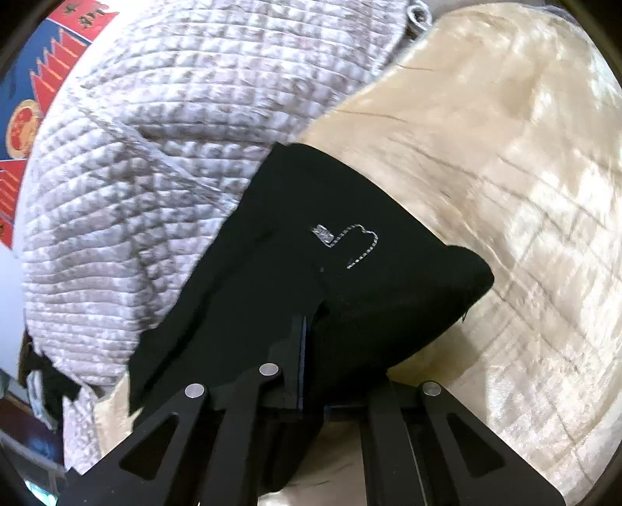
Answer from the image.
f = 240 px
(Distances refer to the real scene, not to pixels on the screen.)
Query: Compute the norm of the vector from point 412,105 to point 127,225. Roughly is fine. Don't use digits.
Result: forty-three centimetres
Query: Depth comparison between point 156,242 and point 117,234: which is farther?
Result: point 156,242
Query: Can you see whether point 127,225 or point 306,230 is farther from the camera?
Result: point 127,225
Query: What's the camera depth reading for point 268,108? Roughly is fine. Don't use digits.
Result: thirty-one centimetres
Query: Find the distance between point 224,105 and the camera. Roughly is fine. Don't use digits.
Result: twenty-eight centimetres
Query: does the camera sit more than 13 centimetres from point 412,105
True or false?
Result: true
